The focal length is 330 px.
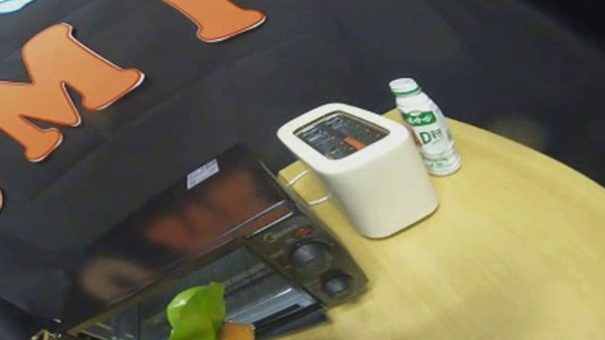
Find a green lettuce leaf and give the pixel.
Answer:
(194, 338)

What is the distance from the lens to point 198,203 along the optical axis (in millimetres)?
346

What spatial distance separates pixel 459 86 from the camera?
2.690 ft

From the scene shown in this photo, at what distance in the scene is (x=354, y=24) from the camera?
0.688 meters

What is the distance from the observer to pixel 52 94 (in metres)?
0.545

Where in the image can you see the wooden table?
[527, 283]

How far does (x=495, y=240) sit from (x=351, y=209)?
19.0 centimetres

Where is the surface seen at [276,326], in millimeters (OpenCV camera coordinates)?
(-24, 208, 344)

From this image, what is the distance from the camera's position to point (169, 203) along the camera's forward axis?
390mm

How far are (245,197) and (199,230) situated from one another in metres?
0.057

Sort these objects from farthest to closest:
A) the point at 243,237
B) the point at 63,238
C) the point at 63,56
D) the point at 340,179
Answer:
the point at 63,238 → the point at 63,56 → the point at 340,179 → the point at 243,237

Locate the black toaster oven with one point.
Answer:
[226, 268]

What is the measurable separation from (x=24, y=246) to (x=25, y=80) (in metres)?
0.557

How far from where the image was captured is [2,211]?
602 mm

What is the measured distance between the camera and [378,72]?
0.757 meters

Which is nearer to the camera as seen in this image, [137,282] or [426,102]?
[137,282]

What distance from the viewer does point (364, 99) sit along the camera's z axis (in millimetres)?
783

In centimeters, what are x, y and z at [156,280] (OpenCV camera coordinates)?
(-12.9, 11.0, 25.4)

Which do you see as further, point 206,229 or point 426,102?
point 426,102

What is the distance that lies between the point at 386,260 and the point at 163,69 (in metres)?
0.578

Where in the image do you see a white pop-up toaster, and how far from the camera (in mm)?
(366,173), 363 mm

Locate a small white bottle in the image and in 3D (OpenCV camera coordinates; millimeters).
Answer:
[426, 127], at (175, -76, 437)
